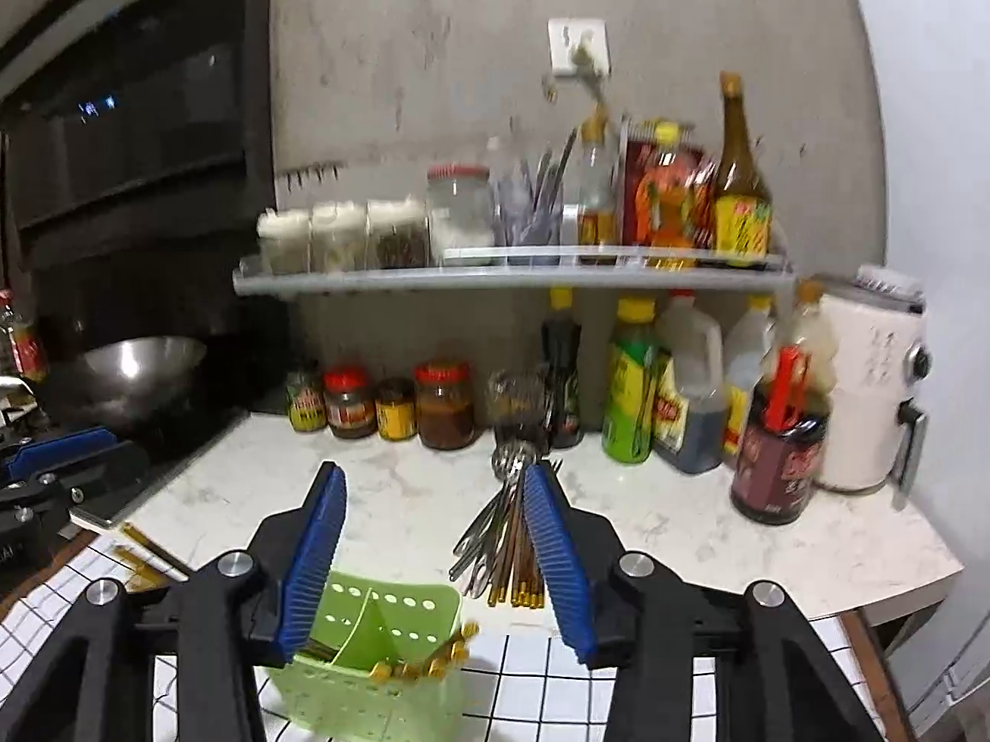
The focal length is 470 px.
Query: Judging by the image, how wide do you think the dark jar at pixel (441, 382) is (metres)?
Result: 0.088 metres
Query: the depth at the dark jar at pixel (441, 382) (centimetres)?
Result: 69.8 centimetres
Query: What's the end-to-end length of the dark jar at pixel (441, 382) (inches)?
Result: 5.5 inches
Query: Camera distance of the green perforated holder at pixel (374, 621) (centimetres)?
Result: 30.2 centimetres
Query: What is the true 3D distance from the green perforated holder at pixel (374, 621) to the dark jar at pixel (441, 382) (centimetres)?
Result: 43.0 centimetres
